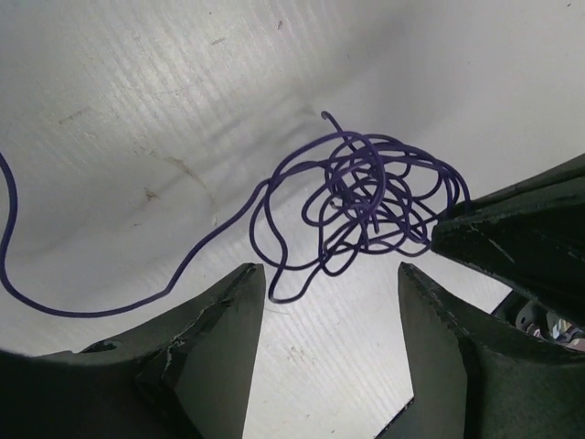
How far from the camera would you say point [155, 274] is?
That's 6.8 inches.

Which object has the greater depth, point [201, 158] or point [246, 275]?
Point [201, 158] is more distant.

Give me the range from the camera to point [327, 169].
The depth is 7.4 inches.

Under 3 inches from the camera, point [274, 324]?
no

Which one is farther, camera-wise: point [113, 208] or point [401, 132]?
It's point [401, 132].

I need the actual distance from point [246, 275] to point [113, 208], not the on-screen one.
The distance is about 2.6 inches.

